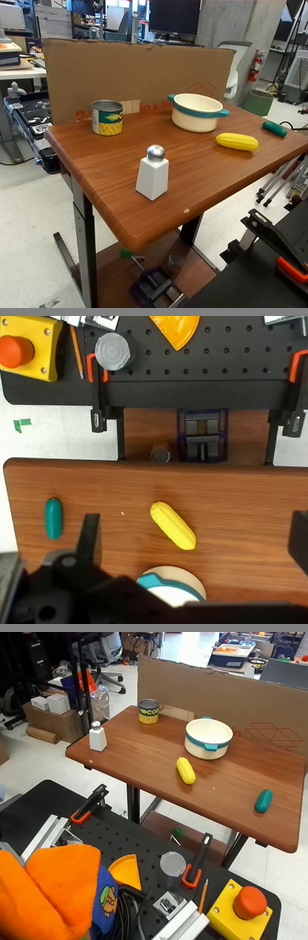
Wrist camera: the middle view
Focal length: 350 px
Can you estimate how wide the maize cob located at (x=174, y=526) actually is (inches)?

Around 1.3 in

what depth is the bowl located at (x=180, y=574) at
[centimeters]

Around 55.3 cm

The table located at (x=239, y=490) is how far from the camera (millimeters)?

Around 498 mm

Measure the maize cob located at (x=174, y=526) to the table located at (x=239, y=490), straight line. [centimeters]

Around 10.6 cm

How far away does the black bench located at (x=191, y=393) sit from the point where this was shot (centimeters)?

Around 50.0 cm

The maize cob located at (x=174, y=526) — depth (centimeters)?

Around 50.0 cm

